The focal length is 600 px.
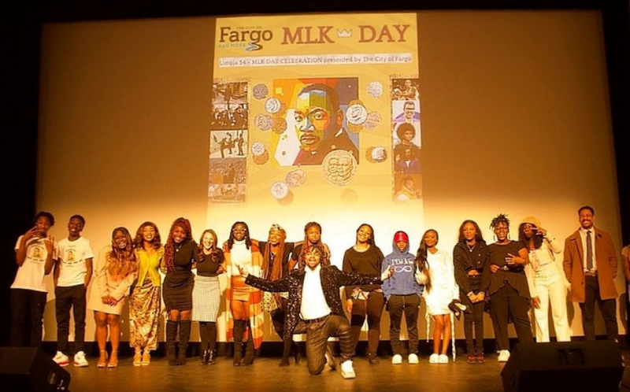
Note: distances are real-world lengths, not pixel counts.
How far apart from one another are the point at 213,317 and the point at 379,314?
1.61m

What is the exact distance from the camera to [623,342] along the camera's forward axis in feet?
21.2

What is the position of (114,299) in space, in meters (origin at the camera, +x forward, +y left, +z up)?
(5.60, 1.86, -0.96)

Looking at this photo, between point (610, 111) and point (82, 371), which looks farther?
point (610, 111)

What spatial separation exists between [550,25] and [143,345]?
561 centimetres

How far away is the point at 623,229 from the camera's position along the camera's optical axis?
662cm

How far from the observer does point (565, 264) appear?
5.98m

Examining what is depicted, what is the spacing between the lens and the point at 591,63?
22.6ft

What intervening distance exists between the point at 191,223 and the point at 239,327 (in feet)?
4.99

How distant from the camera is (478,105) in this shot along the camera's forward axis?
684cm

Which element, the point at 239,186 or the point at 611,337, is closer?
the point at 611,337

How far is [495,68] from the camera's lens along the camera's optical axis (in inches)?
271

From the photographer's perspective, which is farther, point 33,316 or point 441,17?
point 441,17

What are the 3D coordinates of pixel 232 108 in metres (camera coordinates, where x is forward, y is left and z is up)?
(6.88, 0.94, 1.00)

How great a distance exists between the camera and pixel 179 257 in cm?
571

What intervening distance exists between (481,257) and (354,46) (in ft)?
9.18

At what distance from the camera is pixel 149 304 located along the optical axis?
18.9ft

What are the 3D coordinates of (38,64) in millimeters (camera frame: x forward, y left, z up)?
(6992, 3205, 1518)

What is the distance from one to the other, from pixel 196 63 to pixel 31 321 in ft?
10.8

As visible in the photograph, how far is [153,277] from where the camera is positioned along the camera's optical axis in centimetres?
580

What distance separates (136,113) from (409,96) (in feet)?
10.4
